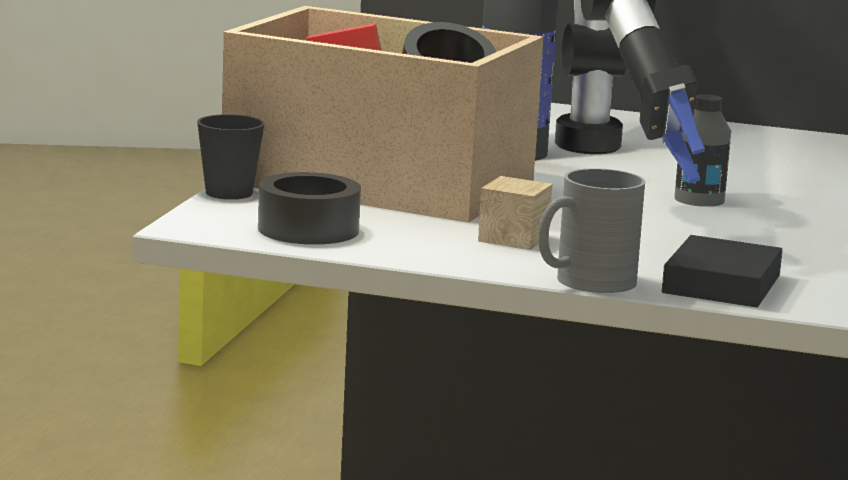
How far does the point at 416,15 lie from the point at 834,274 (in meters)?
0.899

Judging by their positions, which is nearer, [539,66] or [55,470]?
[539,66]

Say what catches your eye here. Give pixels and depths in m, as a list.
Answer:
- cube (512, 212): 2.140 m
- bottle (708, 160): 2.327 m

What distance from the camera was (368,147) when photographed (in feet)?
7.399

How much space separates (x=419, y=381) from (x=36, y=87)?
227.9 cm

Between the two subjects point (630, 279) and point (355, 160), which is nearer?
point (630, 279)

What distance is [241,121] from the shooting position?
2.303 meters

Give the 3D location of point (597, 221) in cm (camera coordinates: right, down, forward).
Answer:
(16.6, -1.8, 199.8)

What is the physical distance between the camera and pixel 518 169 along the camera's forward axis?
7.716ft

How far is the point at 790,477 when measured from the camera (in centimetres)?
286.3

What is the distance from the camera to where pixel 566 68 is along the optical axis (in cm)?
255.1

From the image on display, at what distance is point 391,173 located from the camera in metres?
2.252

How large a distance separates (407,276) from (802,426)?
97.0 cm

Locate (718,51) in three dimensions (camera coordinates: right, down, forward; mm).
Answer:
(385, -247, 2735)

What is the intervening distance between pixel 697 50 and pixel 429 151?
64.3 centimetres

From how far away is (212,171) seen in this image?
2262 mm

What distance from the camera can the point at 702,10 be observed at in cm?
272.7
